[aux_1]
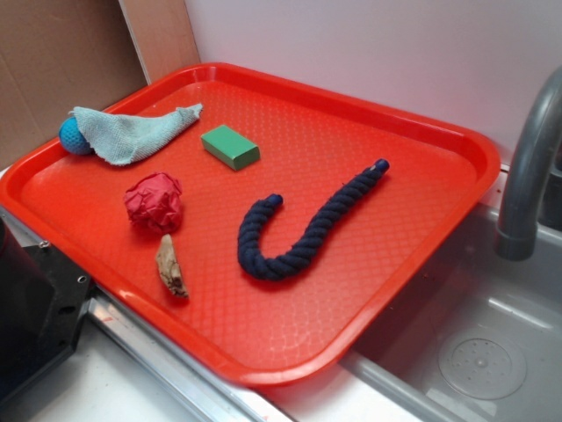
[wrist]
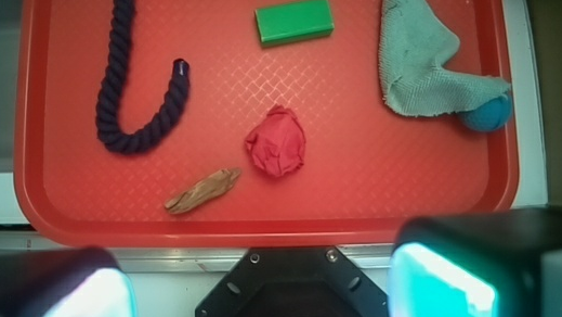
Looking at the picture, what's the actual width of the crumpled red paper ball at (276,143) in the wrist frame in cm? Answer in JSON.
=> {"estimate_cm": 4.6}
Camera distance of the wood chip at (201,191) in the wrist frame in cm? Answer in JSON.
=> {"estimate_cm": 27.4}
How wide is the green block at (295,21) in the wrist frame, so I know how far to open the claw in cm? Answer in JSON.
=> {"estimate_cm": 3.1}
